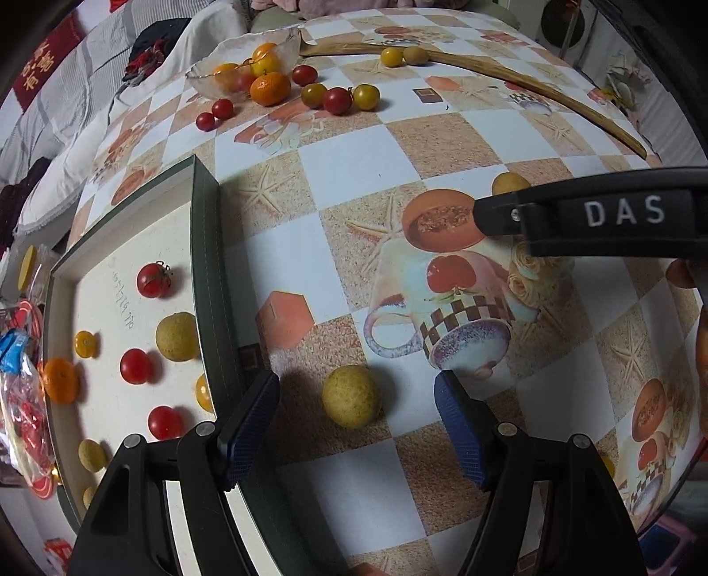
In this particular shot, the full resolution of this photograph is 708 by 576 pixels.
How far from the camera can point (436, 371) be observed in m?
0.123

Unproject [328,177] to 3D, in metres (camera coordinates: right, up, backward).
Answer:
(-0.018, 0.078, -0.159)

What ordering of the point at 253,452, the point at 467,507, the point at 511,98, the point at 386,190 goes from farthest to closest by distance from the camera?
the point at 511,98 → the point at 386,190 → the point at 467,507 → the point at 253,452

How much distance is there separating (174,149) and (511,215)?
28.7cm

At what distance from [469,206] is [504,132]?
93mm

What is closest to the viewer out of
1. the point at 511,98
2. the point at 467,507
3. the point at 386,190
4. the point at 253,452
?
the point at 253,452

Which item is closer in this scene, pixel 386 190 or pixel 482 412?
pixel 482 412

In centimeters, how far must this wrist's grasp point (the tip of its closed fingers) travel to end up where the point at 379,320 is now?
2.9

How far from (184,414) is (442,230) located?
178 mm

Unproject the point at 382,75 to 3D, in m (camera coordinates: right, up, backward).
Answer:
(0.025, 0.215, -0.192)

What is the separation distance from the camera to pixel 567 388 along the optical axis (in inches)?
4.37

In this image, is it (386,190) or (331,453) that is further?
(386,190)

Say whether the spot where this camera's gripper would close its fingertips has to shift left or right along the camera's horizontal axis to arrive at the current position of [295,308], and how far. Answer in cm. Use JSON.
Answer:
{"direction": "left", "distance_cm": 3.1}

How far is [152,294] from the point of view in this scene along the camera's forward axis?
132 millimetres

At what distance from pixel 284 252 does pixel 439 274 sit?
0.084m

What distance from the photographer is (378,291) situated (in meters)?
0.136

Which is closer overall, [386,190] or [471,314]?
[471,314]

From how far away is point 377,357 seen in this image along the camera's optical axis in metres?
0.127

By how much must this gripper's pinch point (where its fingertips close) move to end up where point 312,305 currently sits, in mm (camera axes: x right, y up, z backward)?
(-22, 34, -6)

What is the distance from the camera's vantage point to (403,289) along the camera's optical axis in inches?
5.31

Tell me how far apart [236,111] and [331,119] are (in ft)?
0.354

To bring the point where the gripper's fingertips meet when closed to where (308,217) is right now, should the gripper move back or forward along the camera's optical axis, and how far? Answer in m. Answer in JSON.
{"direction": "forward", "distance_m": 0.021}

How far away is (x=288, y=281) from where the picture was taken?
0.142 metres

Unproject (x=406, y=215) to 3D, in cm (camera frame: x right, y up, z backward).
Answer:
(2.8, 4.9, -14.6)

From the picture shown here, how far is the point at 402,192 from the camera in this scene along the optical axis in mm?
151

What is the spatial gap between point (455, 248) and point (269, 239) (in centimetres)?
10.5

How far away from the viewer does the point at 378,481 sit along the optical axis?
0.110 meters
